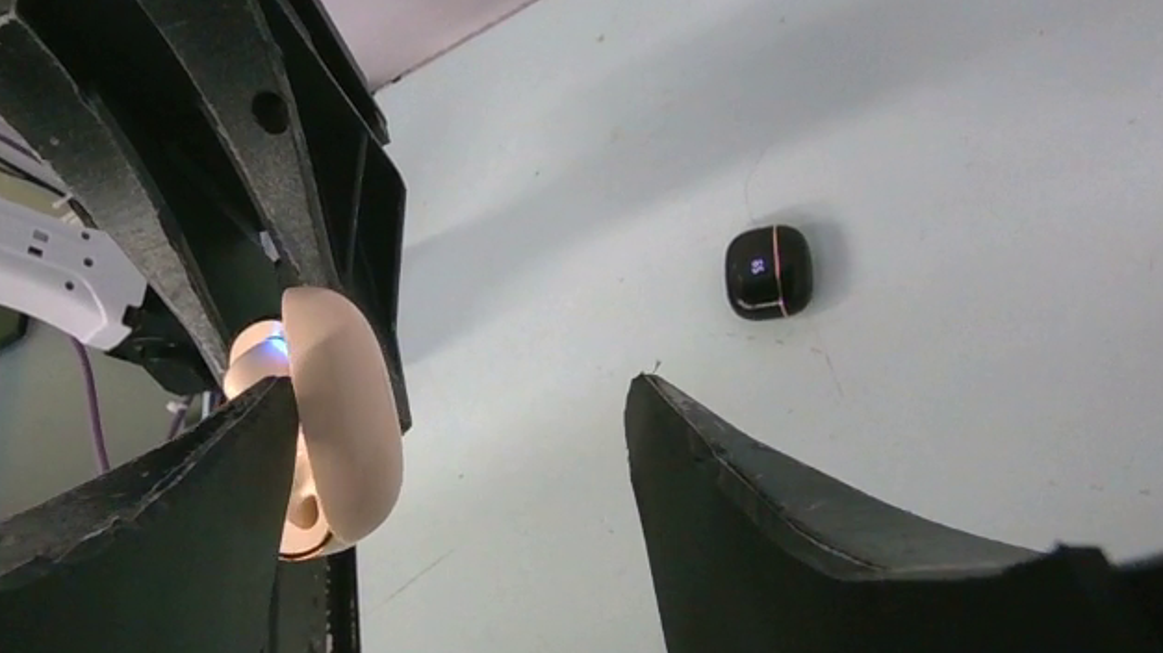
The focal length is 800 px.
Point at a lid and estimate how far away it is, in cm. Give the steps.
Position in the image: (344, 405)
Edges: (320, 289), (372, 531)
Span in pixels = √((372 - 320)² + (531 - 289)²) = 248 px
True span ≈ 5.2 cm
Distance = focal length × true span / span in pixels = 800 × 5.2 / 248 = 16.8 cm
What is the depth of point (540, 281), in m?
0.532
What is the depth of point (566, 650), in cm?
42.1
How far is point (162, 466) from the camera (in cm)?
9.7
